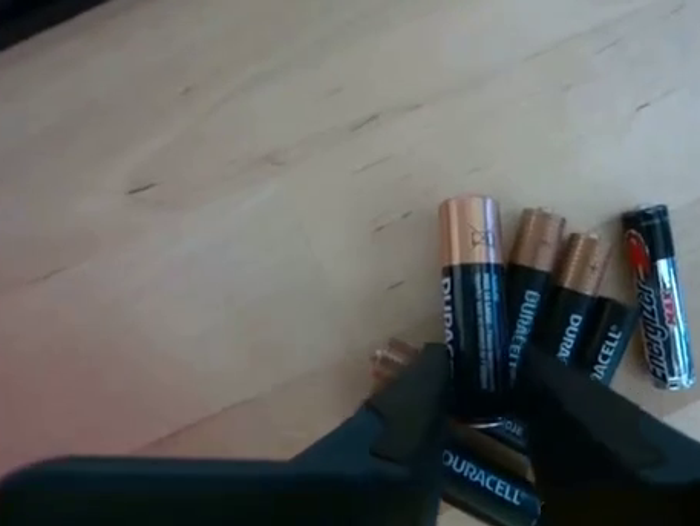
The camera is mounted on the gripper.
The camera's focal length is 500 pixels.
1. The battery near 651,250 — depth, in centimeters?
Estimated at 11.0 centimeters.
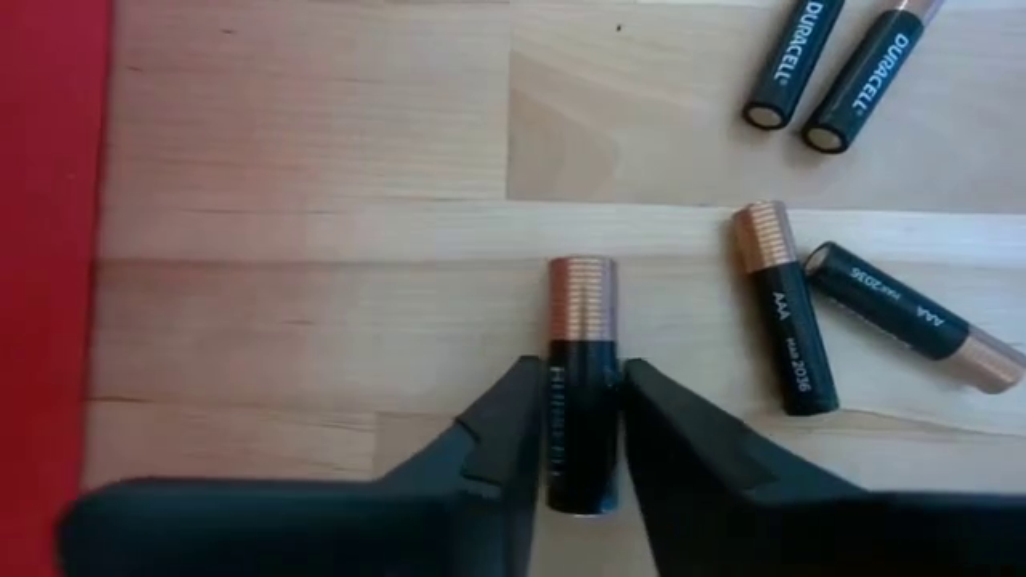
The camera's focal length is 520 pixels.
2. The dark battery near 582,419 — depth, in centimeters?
Estimated at 9.2 centimeters.
